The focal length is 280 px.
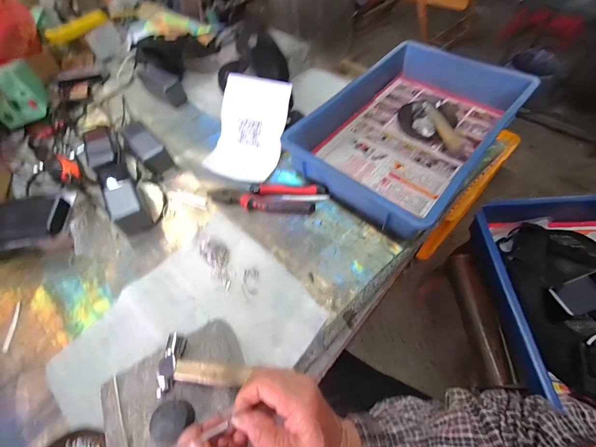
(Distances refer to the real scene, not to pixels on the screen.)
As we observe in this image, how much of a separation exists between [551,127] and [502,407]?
5.323ft

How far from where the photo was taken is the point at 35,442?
1.141 ft

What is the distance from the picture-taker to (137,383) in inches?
12.60

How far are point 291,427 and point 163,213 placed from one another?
43.1 cm

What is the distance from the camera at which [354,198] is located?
465mm

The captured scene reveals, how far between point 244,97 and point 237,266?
34.7cm

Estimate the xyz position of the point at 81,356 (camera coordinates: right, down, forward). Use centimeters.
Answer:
(-30.1, 18.6, 39.0)

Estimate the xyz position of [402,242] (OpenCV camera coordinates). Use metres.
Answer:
(0.174, 0.031, 0.466)

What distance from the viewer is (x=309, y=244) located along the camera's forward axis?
46.8cm

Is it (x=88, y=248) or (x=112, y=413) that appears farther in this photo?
(x=88, y=248)

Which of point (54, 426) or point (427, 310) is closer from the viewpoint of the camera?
point (54, 426)

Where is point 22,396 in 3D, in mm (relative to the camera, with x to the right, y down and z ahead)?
(-373, 235, 379)

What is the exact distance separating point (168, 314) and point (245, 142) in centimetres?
36.2

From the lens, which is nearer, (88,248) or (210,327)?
(210,327)

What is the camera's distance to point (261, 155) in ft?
1.904

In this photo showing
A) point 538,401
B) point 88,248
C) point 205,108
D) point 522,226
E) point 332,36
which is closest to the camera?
point 538,401

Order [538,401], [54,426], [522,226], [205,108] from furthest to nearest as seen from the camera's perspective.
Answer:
1. [205,108]
2. [522,226]
3. [54,426]
4. [538,401]

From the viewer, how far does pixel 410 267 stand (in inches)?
40.81

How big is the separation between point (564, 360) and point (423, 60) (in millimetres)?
677

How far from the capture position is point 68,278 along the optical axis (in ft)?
1.521

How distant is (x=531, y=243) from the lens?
51.7cm

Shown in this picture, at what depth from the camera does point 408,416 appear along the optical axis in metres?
0.266

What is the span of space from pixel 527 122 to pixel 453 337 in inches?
48.76
